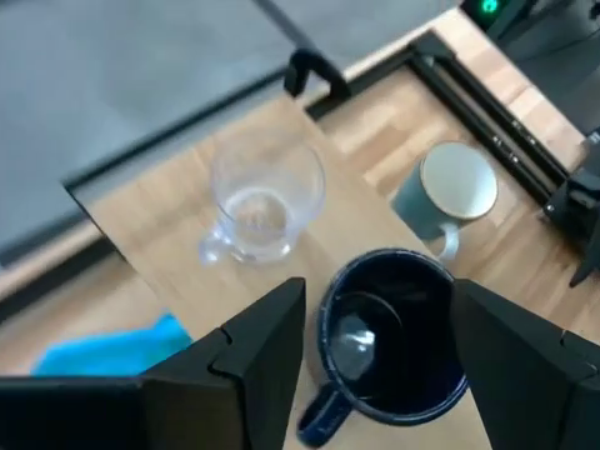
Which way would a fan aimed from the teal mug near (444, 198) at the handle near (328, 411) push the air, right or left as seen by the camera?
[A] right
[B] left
[B]
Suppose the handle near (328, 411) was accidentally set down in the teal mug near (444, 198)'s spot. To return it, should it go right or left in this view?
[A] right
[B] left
[B]
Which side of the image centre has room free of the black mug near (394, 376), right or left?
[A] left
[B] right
[A]
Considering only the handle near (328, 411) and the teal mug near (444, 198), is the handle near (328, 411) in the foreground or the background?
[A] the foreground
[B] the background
[A]
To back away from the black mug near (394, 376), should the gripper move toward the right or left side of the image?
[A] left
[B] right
[A]
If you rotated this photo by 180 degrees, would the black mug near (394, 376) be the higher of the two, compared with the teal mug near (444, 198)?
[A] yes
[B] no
[A]
